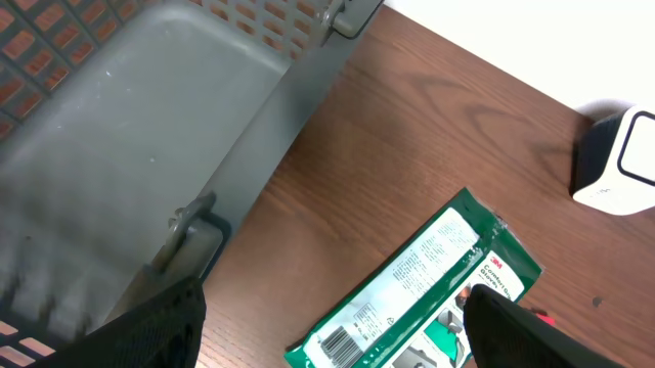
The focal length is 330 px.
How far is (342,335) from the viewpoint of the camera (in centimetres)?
34.9

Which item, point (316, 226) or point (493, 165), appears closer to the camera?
point (316, 226)

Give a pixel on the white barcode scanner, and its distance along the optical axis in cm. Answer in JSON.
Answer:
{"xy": [618, 164], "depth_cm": 41.0}

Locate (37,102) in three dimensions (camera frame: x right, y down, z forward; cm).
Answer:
(-29.6, -8.2, 33.1)

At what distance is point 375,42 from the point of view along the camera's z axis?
0.482 metres

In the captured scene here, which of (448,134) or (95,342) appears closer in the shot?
(95,342)

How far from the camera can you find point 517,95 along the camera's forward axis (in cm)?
49.9

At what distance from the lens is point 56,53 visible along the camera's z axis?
1.057ft

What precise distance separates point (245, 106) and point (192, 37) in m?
0.110

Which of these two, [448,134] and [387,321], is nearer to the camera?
[387,321]

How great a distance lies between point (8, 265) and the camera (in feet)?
1.022

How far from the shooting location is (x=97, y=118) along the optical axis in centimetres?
36.0

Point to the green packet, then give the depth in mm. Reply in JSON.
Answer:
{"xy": [420, 285], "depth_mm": 377}

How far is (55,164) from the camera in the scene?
34.2 cm

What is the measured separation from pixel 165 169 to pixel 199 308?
300mm

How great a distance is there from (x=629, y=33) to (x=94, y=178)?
628 mm

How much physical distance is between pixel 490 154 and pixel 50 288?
529mm

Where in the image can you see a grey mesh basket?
(123, 152)

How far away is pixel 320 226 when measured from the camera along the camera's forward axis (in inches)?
15.36

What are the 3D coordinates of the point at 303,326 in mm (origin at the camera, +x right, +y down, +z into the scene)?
(-29, 153, 356)
